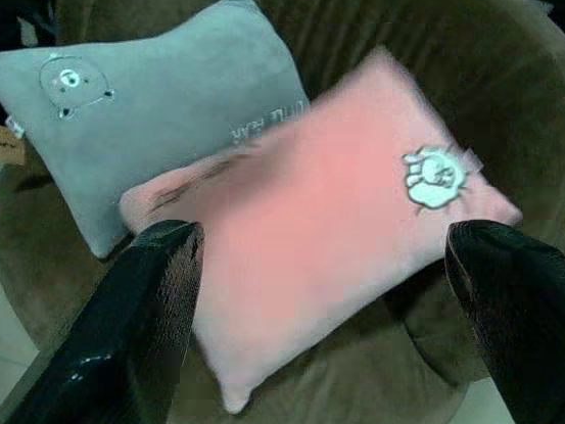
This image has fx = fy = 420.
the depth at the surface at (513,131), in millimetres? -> ~518 millimetres.
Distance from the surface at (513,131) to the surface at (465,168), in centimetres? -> ~10.3 centimetres.
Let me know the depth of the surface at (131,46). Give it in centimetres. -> ~54.5 centimetres.
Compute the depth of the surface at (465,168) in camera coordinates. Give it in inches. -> ~18.9 inches.
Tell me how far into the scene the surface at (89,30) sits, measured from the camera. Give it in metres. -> ~0.655 metres.
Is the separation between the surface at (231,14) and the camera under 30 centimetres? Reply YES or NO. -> NO.
